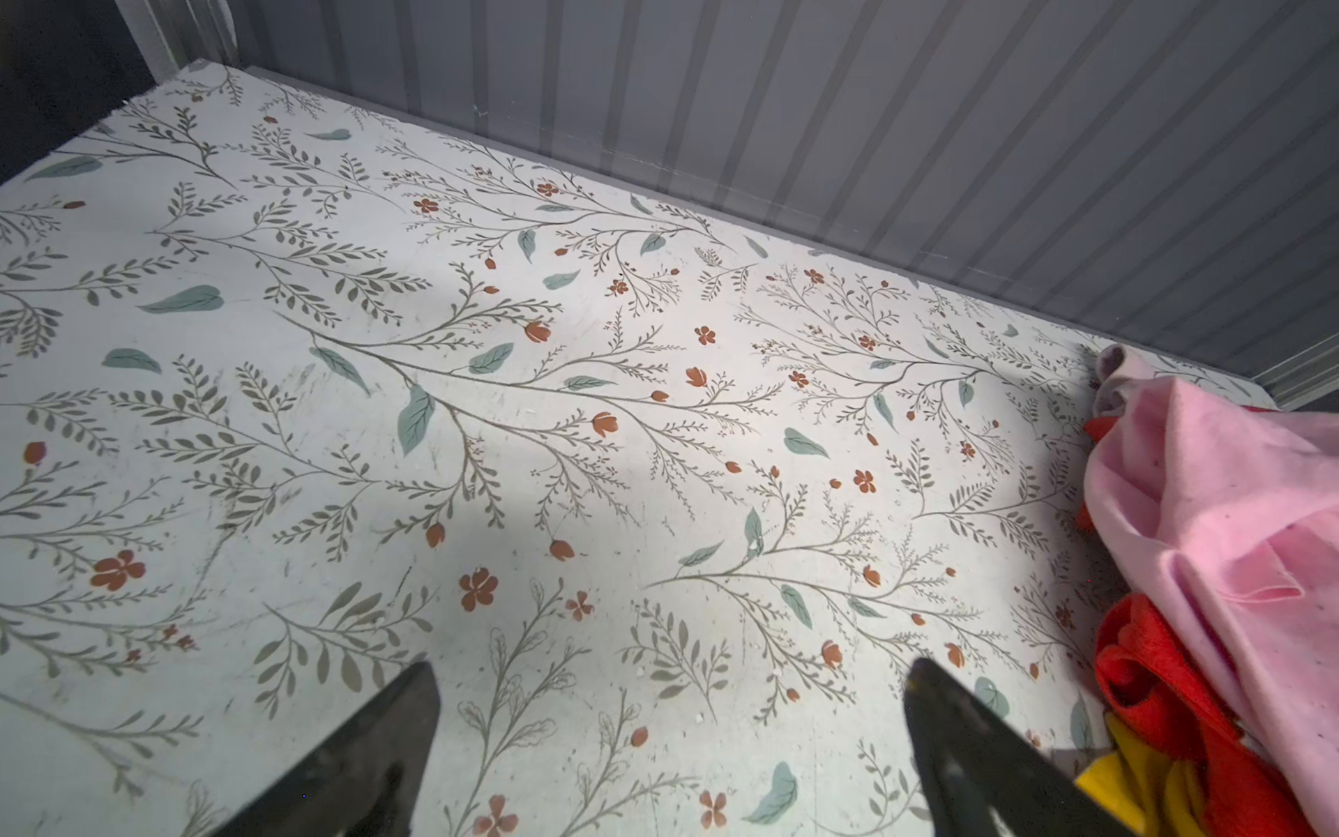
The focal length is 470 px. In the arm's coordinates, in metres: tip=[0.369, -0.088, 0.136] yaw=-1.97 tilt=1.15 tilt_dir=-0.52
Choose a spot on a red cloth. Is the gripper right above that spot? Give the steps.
Red cloth: at (1159, 675)
Spot straight below the gripper: (584, 752)
Offset right in the image ≈ 0.278 m
Offset up in the image ≈ 0.031 m
Image right, in the arm's axes = (cos(yaw), sin(yaw)) = (cos(-1.97), sin(-1.97)) = (-0.389, -0.921)
Image up, in the arm's axes = (-sin(yaw), cos(yaw)) = (0.921, -0.389)
Move = offset right × image right + offset up × image up = 0.278 × (-0.389, -0.921) + 0.031 × (0.921, -0.389) = (-0.080, -0.268) m
New position = tip + move = (0.369, -0.088) + (-0.080, -0.268) = (0.289, -0.356) m
Length of the move = √((-0.080)² + (-0.268)²) = 0.280 m
Lined up (within 0.02 m)? 0.280 ≥ 0.02, so no
